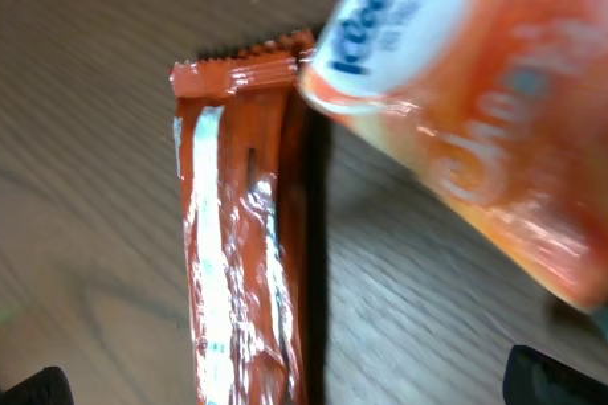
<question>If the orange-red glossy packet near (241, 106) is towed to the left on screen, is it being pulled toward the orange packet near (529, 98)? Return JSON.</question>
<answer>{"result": "no"}</answer>
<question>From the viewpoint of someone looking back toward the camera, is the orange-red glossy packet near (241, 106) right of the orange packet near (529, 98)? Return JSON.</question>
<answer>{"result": "yes"}</answer>
